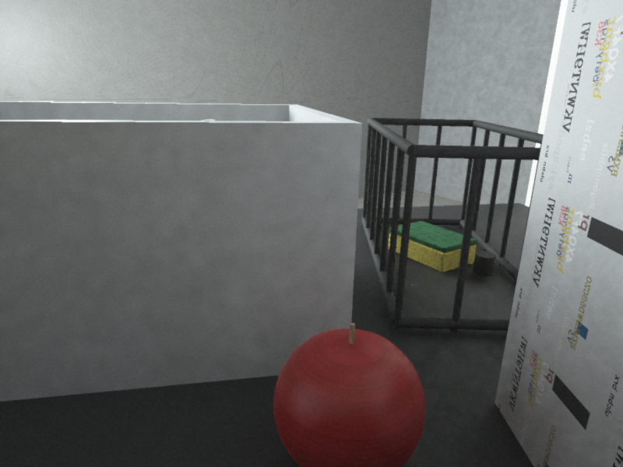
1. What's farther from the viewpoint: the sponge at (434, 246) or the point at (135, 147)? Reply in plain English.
The sponge at (434, 246), by depth.
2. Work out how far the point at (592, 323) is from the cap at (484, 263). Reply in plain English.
28.8 cm
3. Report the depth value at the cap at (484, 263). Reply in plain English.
It's roughly 46.9 cm from the lens.
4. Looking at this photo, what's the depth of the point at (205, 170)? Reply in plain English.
About 25.2 cm from the camera.
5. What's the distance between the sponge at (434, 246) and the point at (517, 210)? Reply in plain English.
Roughly 33.5 cm.
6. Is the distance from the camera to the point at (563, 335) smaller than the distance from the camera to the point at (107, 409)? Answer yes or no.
yes
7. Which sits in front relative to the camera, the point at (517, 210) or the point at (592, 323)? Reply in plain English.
the point at (592, 323)
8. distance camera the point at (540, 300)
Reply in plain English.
The depth is 22.9 cm.
